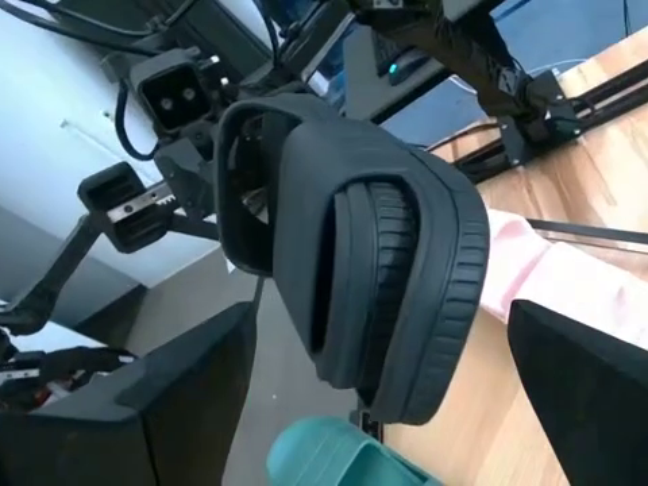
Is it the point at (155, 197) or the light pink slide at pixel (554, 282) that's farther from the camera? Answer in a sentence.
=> The light pink slide at pixel (554, 282) is further.
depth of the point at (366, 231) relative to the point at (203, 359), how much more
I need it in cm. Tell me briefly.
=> Estimated 4.8 centimeters.
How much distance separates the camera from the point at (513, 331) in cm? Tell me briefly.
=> Somewhere near 10.3 centimeters.
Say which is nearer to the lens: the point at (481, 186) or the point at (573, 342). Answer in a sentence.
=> That's the point at (573, 342).
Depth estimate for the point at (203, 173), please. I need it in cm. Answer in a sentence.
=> That's 28.8 centimeters.
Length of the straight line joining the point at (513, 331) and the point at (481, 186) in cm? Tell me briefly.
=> Around 77.6 centimeters, point to point.
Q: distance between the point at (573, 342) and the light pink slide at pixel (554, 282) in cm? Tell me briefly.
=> roughly 35.5 centimeters
